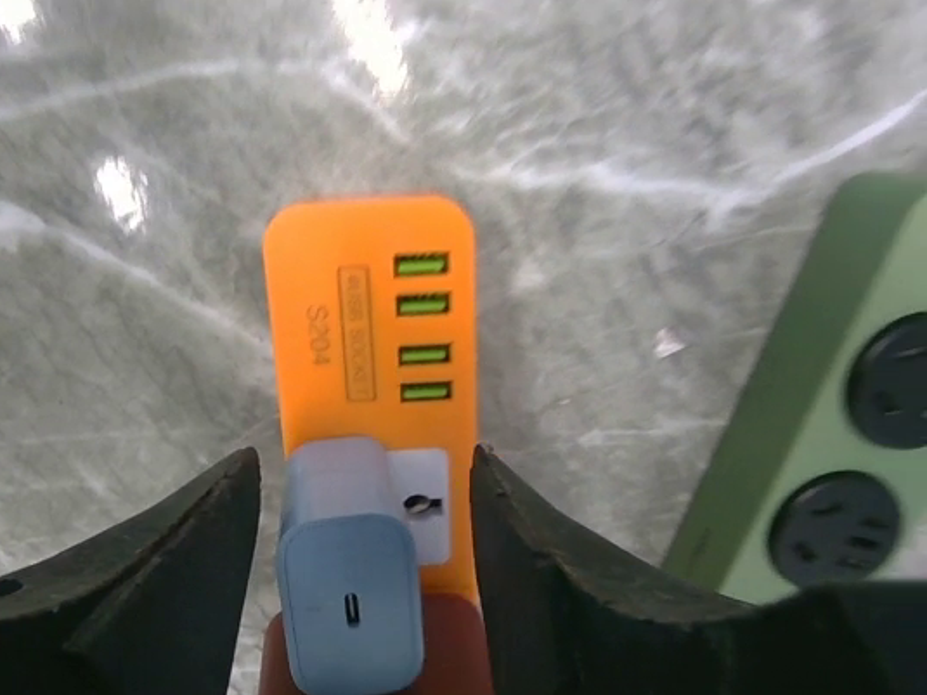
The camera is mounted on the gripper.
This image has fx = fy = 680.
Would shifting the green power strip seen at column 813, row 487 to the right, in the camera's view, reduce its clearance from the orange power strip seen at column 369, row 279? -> No
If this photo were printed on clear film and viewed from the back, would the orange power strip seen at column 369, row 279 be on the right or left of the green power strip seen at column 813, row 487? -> Right
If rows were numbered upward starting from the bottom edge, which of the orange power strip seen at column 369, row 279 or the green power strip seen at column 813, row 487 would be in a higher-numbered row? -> The orange power strip
